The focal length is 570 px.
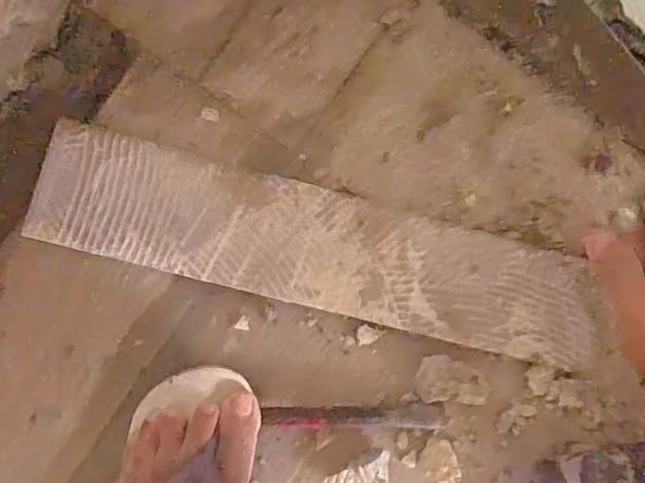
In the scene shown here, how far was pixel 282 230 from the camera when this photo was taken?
44.8cm

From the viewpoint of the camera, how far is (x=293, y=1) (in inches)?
18.22

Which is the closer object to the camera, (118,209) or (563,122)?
(118,209)

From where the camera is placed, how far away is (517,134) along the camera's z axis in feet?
1.597

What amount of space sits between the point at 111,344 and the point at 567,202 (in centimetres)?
40.2

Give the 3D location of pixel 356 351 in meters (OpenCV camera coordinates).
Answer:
(0.028, 0.091, 0.469)

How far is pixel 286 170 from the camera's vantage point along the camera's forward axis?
459mm

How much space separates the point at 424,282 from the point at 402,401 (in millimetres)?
101

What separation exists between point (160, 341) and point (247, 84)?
0.222 m

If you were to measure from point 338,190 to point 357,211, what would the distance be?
0.023 meters

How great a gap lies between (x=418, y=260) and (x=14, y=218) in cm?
32.4

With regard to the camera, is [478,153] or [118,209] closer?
[118,209]

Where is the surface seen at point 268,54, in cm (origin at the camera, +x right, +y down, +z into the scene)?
(-4.4, -15.4, 46.6)

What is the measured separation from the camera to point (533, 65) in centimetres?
48.2

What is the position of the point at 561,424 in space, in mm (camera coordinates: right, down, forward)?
(204, 156, 482)

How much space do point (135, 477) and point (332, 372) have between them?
16.8cm

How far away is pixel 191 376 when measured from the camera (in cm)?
42.1

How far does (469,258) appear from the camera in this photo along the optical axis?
0.464 m

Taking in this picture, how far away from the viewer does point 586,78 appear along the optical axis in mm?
483

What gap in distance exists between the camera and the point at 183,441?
0.415 metres
